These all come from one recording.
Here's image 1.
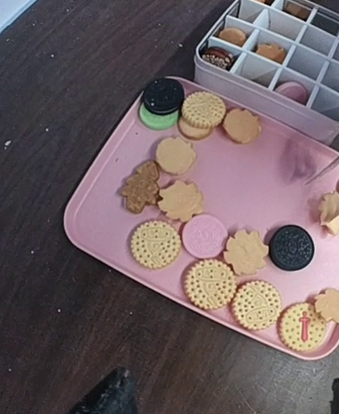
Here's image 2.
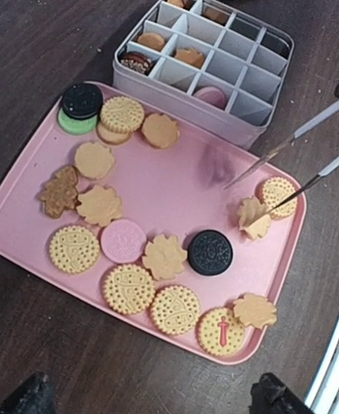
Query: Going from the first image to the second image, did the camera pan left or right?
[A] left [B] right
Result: B
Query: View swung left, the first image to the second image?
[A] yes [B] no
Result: B
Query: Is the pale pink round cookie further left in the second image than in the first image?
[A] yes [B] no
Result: A
